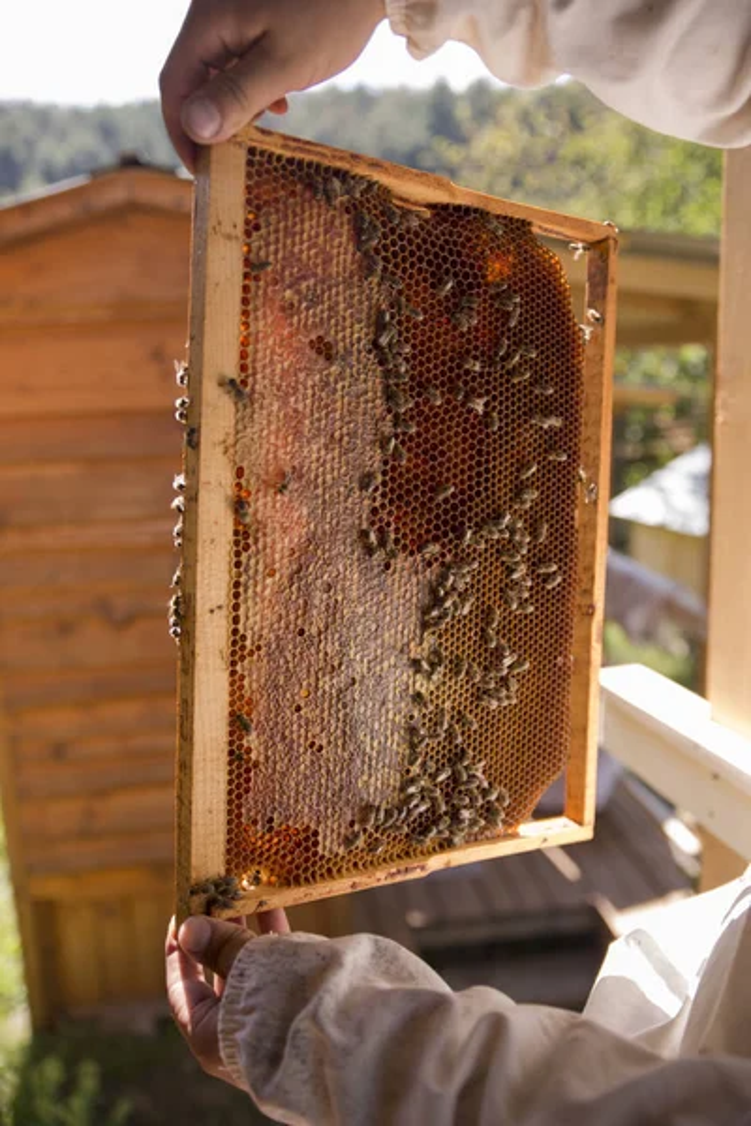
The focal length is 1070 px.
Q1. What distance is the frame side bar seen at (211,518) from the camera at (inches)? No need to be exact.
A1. It's 25 inches away.

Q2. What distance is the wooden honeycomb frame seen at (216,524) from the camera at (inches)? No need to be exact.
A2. It's 25 inches away.

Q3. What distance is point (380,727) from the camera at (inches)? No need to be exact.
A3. It's 28 inches away.

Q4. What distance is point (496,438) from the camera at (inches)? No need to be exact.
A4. It's 30 inches away.

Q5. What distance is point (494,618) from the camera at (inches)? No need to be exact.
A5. It's 30 inches away.

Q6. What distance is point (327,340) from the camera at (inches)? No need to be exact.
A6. It's 27 inches away.

